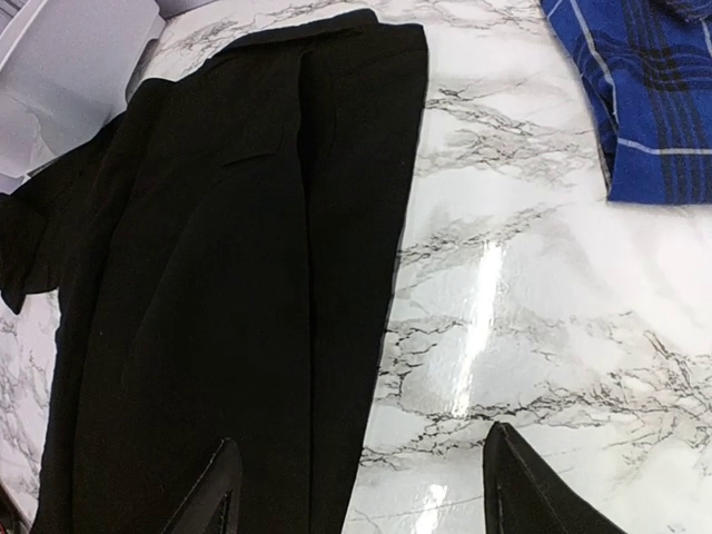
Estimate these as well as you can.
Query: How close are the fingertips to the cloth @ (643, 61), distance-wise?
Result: 25.4 cm.
